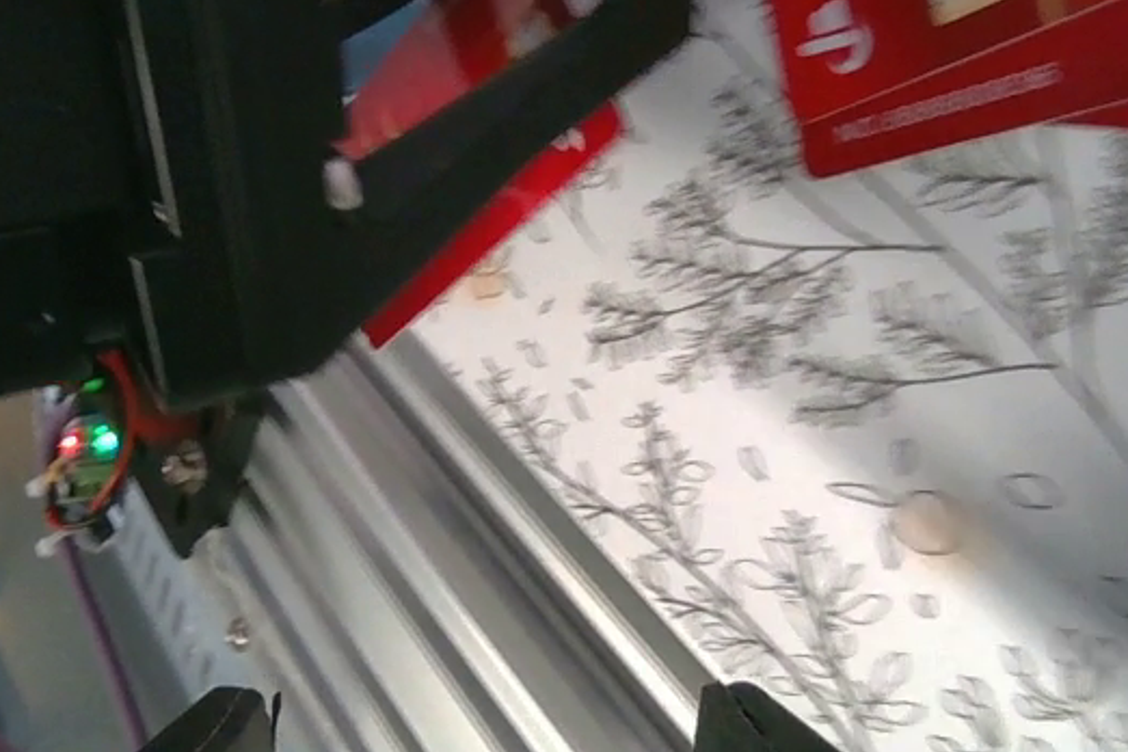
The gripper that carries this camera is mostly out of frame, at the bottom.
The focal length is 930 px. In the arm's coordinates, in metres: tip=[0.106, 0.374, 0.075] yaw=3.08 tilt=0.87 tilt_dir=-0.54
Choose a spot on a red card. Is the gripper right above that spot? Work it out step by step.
Red card: pixel (502, 9)
Going straight down, the gripper lands at: (825, 600)
Gap right in the picture ≈ -0.063 m
Gap up in the picture ≈ 0.102 m
Picture right, in the arm's axes = (cos(yaw), sin(yaw)) = (cos(3.08), sin(3.08)) = (-0.998, 0.062)
Picture up, in the arm's axes = (-sin(yaw), cos(yaw)) = (-0.062, -0.998)
Move = gap right × picture right + gap up × picture up = -0.063 × (-0.998, 0.062) + 0.102 × (-0.062, -0.998) = (0.057, -0.106) m
New position = tip + move = (0.106, 0.374) + (0.057, -0.106) = (0.163, 0.268) m
Length of the move = √(0.057² + (-0.106)²) = 0.120 m
Lined up (within 0.02 m)? 0.120 ≥ 0.02, so no
